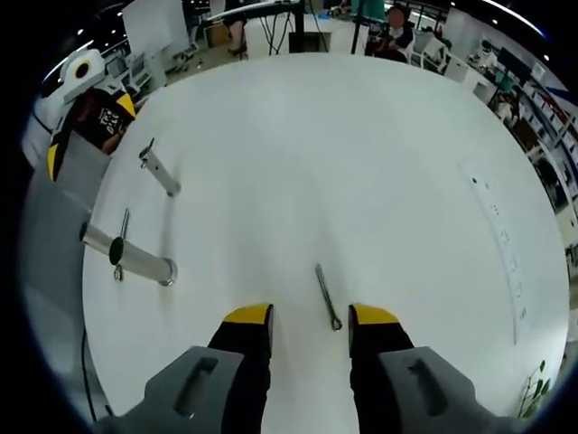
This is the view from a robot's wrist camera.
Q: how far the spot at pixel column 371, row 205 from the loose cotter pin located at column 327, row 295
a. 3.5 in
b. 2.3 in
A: a. 3.5 in
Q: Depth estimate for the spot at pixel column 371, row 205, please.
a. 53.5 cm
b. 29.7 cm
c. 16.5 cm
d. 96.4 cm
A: c. 16.5 cm
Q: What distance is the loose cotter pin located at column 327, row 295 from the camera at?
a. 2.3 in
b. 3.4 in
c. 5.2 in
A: c. 5.2 in
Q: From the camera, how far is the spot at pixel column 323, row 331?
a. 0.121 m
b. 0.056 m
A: a. 0.121 m
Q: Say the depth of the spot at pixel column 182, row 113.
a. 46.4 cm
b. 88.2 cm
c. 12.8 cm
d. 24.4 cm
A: d. 24.4 cm
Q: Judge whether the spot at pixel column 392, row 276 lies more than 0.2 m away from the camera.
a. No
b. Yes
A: a. No
